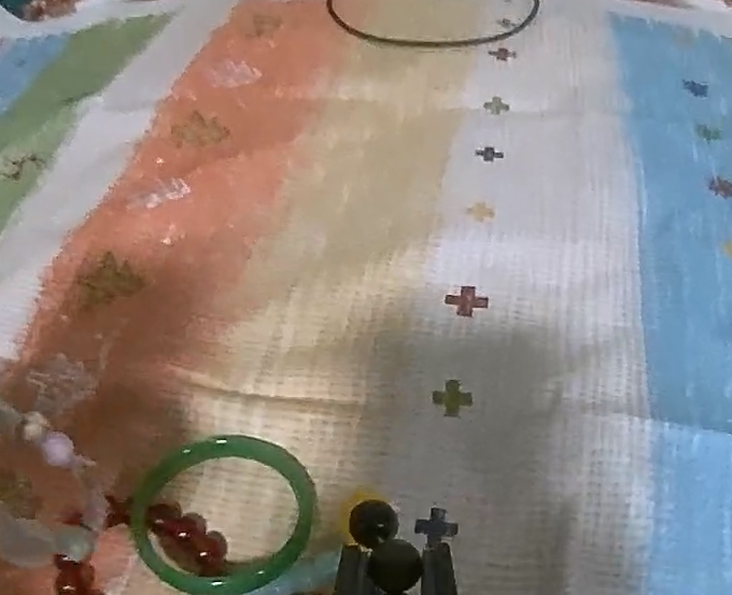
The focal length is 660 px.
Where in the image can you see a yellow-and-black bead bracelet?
(392, 570)

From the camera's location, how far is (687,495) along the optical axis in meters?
0.229

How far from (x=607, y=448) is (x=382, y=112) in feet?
0.856

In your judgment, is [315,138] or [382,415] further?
[315,138]

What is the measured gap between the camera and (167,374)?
0.300 meters

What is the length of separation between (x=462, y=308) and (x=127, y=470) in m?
0.168

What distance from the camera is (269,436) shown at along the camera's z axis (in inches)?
10.76

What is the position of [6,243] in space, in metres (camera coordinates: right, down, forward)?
(-0.229, -0.043, 0.381)

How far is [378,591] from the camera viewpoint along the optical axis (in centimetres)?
10.8

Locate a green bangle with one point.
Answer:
(222, 447)

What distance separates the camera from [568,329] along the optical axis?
290 mm

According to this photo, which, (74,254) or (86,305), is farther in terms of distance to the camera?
(74,254)

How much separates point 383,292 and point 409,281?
1.4cm

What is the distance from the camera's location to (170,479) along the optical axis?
26.4 centimetres

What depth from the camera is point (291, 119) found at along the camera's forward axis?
0.420 m

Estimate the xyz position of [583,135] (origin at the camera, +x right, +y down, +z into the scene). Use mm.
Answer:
(132, -104, 387)

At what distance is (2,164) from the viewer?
44.8 centimetres

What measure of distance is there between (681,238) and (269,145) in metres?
0.247
